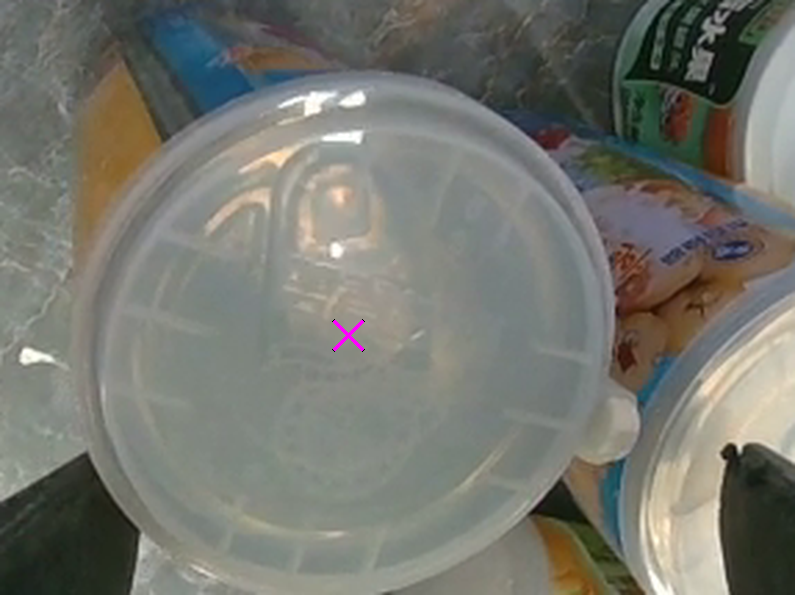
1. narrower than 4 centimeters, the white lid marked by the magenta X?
no
